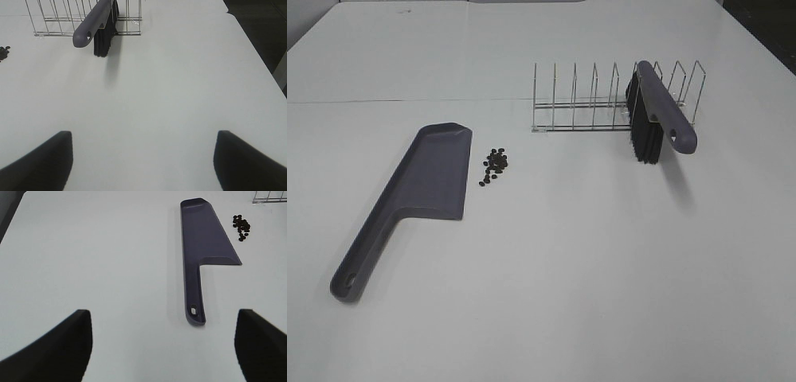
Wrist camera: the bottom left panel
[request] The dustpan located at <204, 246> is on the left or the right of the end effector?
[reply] right
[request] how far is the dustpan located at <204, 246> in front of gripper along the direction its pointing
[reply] about 37.5 centimeters
